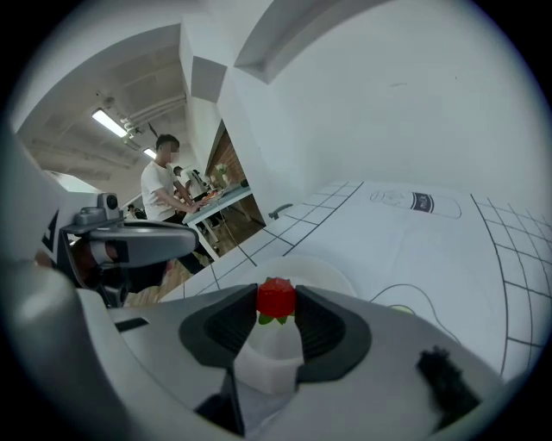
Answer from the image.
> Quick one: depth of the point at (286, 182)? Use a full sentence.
Measured from the camera, the point at (286, 182) is 72.7 cm away.
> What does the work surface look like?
It is a white surface with black grid lines on parts of it.
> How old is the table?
Can't tell from the photo.
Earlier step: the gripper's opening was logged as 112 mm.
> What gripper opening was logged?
The logged gripper opening was 112 mm.
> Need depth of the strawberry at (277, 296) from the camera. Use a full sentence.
Relative to the camera, the strawberry at (277, 296) sits at a depth of 9.3 cm.
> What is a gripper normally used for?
A gripper is used to grasp, hold and move objects.
